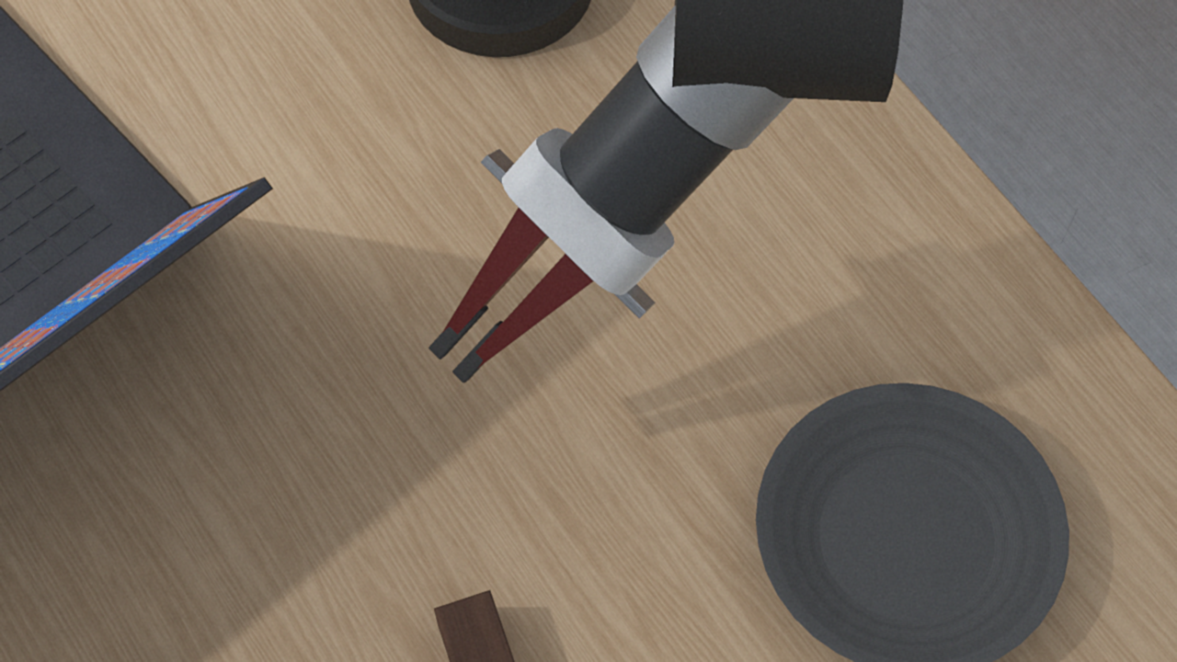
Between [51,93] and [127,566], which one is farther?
[51,93]

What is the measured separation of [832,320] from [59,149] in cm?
51.6

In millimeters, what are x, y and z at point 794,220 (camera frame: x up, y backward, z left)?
(72, -1236, -134)

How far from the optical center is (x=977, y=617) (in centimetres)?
110.7

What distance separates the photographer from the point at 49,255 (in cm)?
121.1

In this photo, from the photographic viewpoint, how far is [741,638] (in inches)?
43.73

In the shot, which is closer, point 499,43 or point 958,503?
point 958,503

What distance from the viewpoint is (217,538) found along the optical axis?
1.139 meters

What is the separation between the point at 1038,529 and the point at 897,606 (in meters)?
0.096

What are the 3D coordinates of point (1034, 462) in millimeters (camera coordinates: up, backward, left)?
(-79, -1136, -266)

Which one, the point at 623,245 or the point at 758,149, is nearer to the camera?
the point at 623,245

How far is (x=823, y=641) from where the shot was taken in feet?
3.559

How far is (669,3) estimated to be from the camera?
131.3 cm

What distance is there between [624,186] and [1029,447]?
0.325 metres

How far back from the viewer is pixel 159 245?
107.1 cm

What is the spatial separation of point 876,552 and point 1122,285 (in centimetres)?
111.4

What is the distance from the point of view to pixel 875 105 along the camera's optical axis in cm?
127.6
